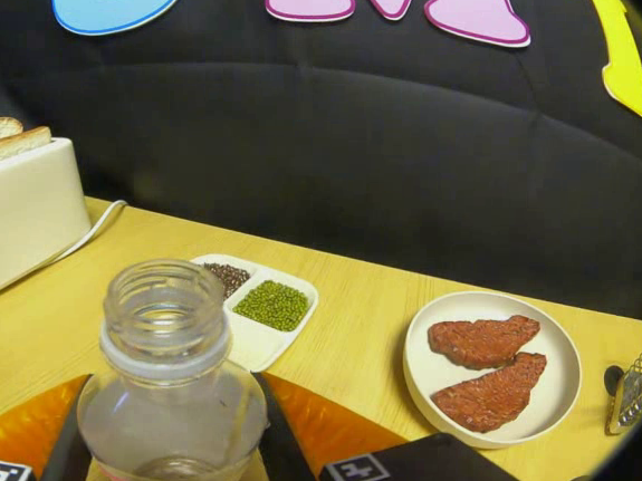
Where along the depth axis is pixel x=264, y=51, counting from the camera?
~16.4 inches.
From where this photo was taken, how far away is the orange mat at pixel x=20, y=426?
~2.8 inches.
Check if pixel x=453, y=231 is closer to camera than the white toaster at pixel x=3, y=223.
No.
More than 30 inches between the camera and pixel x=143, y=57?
No.
